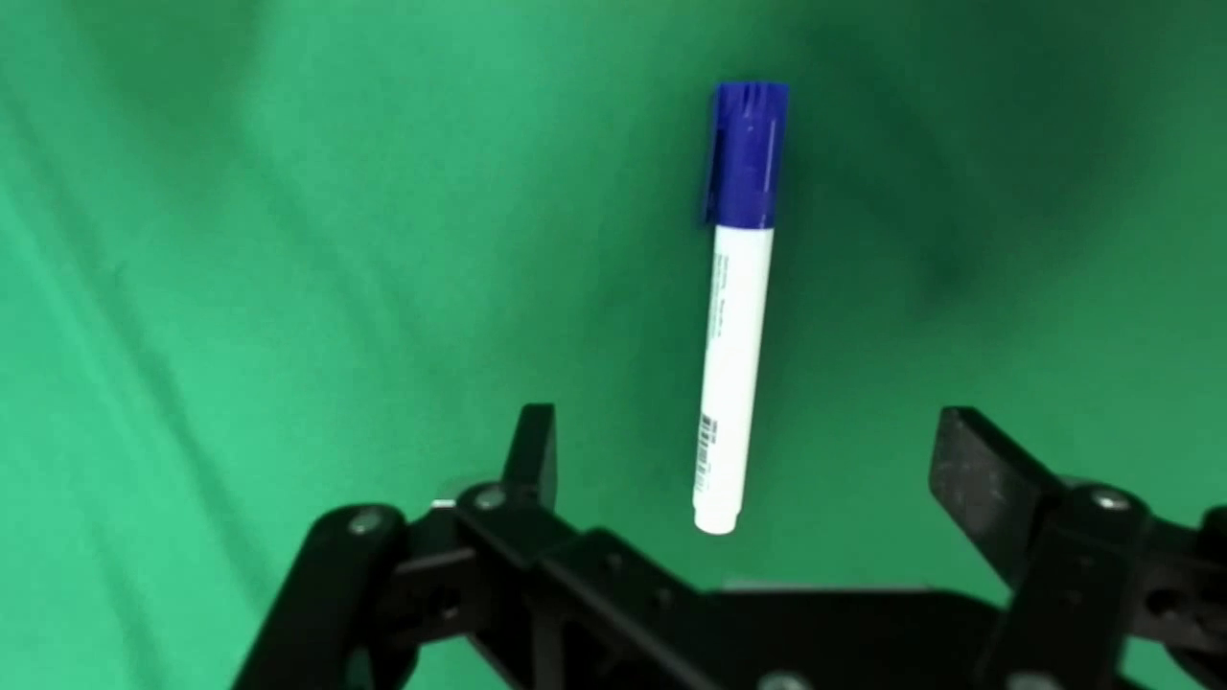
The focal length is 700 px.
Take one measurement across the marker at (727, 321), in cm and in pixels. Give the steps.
Actual size ≈ 13.3 cm
Edges: (705, 532), (753, 82)
Apparent size = √((753 − 705)² + (532 − 82)²) = 453 px
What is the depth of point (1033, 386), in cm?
22.0
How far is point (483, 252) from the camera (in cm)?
20.0
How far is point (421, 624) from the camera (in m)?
0.11
